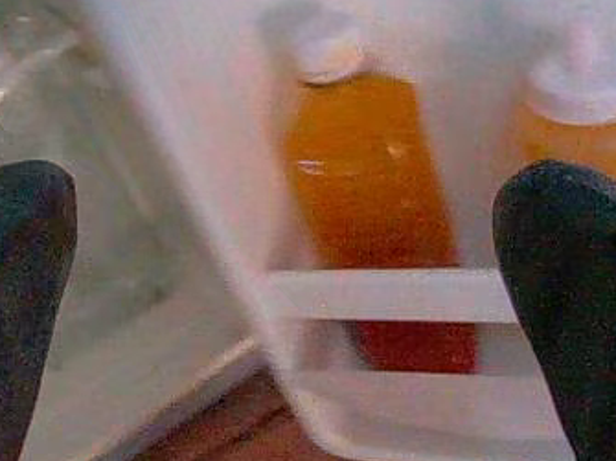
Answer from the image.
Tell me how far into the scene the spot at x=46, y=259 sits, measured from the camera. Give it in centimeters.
8.3
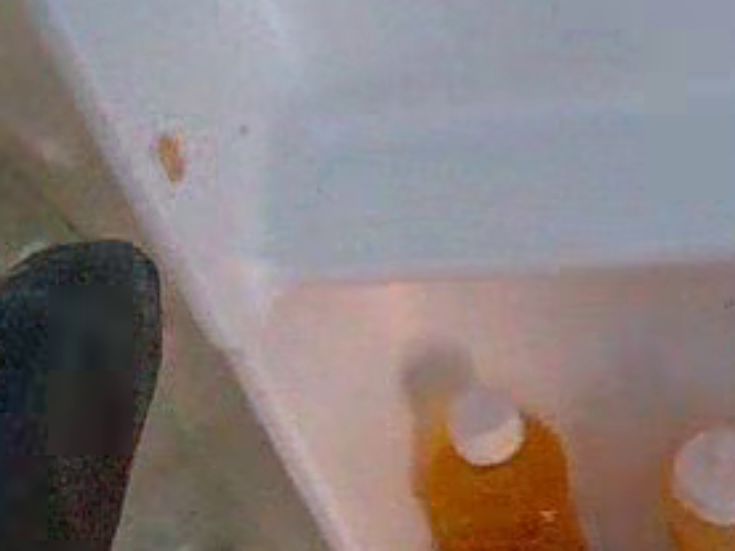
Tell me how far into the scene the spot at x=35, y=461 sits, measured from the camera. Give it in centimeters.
7.1
